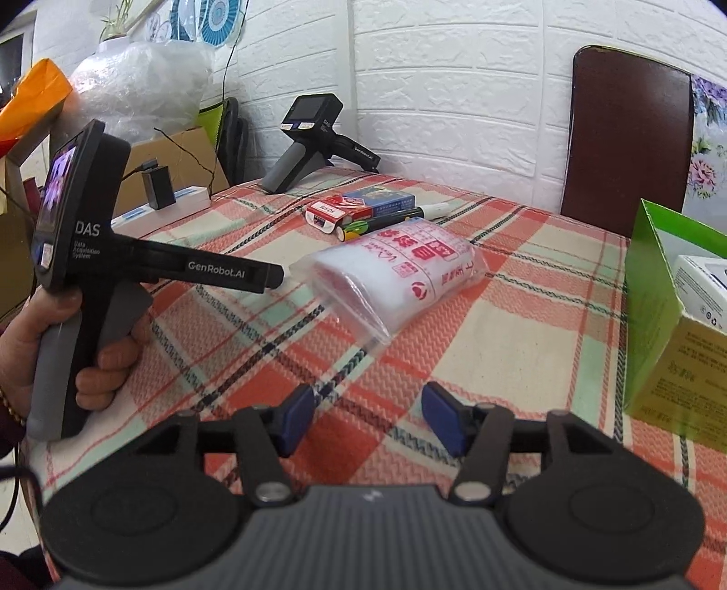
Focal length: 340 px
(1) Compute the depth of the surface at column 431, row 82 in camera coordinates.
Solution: 42.1 cm.
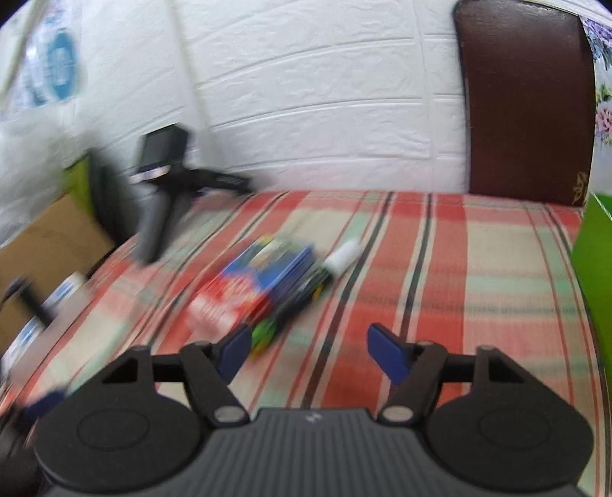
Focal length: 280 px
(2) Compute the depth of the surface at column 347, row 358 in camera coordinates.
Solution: 17.3 cm.
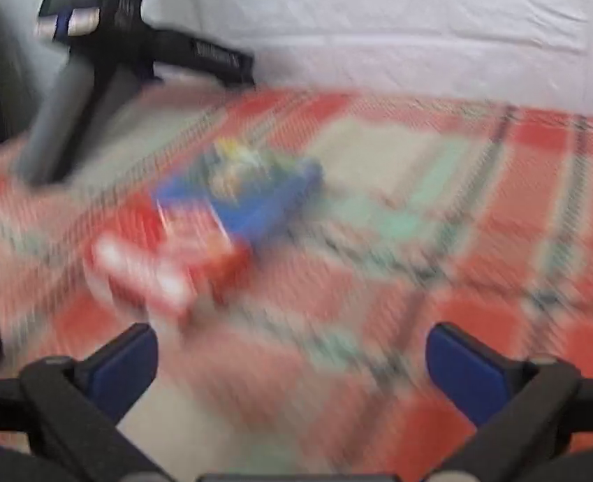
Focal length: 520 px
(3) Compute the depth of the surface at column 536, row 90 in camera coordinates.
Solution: 32.4 cm.
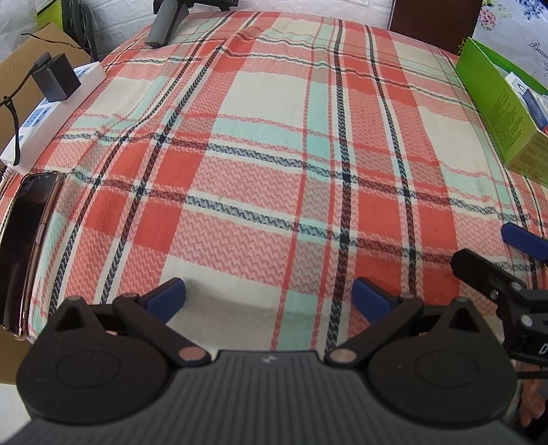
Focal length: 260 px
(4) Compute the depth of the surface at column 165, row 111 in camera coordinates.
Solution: 21.5 cm.
